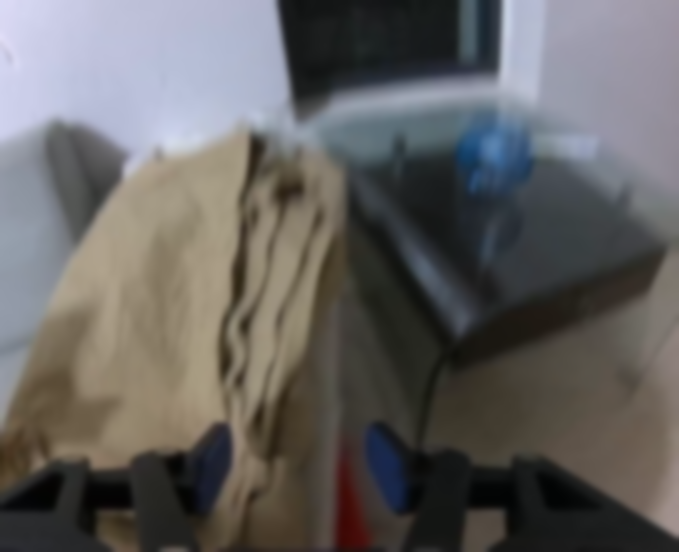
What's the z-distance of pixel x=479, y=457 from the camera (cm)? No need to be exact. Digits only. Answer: 63
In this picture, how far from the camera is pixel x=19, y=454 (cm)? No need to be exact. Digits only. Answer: 17
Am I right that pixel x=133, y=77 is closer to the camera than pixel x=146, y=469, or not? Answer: No.
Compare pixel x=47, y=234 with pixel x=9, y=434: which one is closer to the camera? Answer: pixel x=9, y=434
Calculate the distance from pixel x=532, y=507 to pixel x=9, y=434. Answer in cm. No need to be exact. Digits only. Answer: 25
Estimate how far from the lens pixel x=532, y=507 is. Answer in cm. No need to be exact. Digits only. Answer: 6
